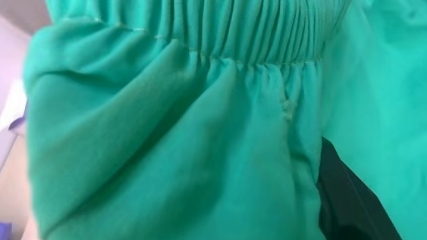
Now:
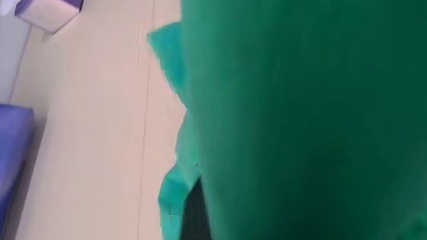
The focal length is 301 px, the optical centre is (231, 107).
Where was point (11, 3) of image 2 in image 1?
[6, 122]
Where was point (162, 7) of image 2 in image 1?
hidden
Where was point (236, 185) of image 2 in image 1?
out of view
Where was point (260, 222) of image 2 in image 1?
out of view
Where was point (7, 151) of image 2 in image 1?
out of view
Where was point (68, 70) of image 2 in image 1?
hidden
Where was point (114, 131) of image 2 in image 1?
out of view
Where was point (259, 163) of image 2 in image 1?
out of view
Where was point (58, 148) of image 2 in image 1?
out of view
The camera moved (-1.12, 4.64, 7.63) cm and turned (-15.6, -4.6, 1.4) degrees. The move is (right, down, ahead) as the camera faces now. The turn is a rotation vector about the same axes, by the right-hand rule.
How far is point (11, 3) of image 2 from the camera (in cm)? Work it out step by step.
Same point in image 1: (6, 122)
Lens distortion: small
Corrected for the turn = (6, 122) rotated by (15.6, 4.6, -1.4) degrees = (37, 45)
Parallax in y = 45 - 3 = 42 px
Pixels from centre = 45 - 107 = -62 px
Depth = (focal length * move down - pixels from centre * move ahead) / parallax = (301 * 4.64 - (-62) * 7.63) / 42 = (1396.64 - (-473.06)) / 42 = 1869.7 / 42 = 44.5 cm
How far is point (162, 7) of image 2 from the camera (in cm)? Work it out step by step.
Same point in image 1: hidden, so can't triangulate
Depth by eye ~ 29.6 cm
